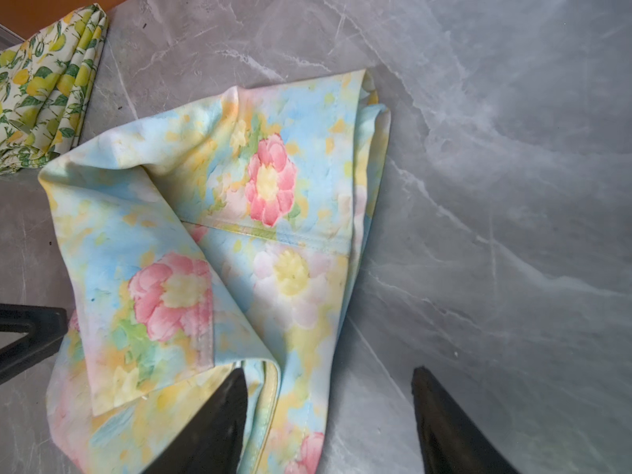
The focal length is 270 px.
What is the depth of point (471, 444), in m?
0.06
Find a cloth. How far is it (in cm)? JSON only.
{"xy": [213, 206], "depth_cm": 18.2}
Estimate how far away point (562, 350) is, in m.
0.10
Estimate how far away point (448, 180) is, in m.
0.14
